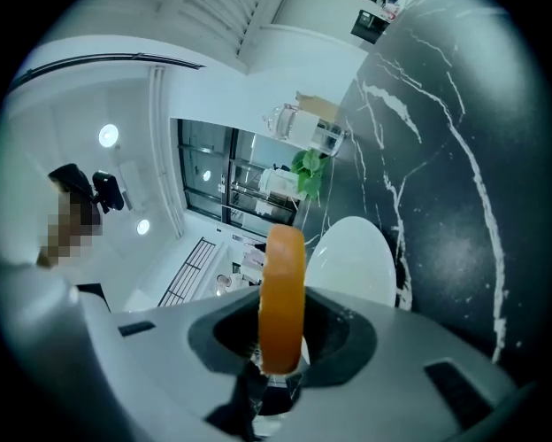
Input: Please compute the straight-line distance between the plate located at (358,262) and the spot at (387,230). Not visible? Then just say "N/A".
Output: Looks like 3.7 centimeters.
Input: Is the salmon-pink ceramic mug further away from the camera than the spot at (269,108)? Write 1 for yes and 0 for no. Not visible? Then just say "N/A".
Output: N/A
